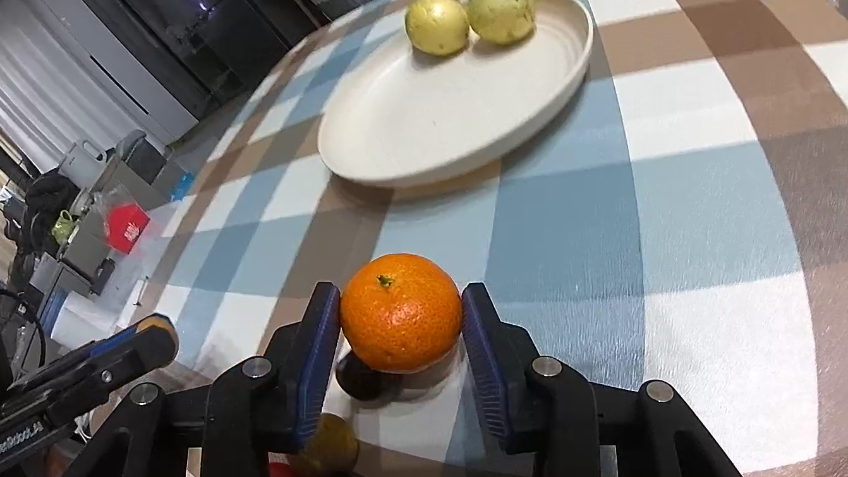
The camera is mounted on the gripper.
**Question:** Can I get the width of the orange seen at (400, 305)? Reply in plain English.
**Answer:** I'd say 38 millimeters.

**Question:** depth check: the plate seen at (411, 117) vs the orange seen at (400, 305), which is farther
Reply in plain English.
**Answer:** Looks like the plate.

**Question:** What depth does the camera see the yellow fruit seen at (435, 20) at? Reply in plain English.
**Answer:** Approximately 265 millimeters.

